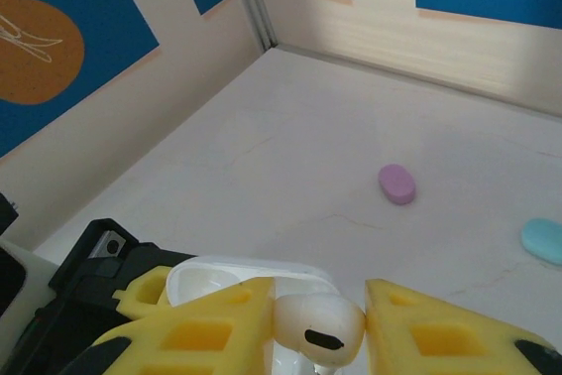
> Does moving the closed pink case seen at (395, 185) to the image centre require increasing its x-coordinate?
A: yes
B: no
B
> With 12 o'clock as straight ahead, which is closer to the direction of the closed light blue case seen at (550, 241) for a viewer at the camera looking where it looks: 9 o'clock or 3 o'clock?
A: 9 o'clock
B: 3 o'clock
B
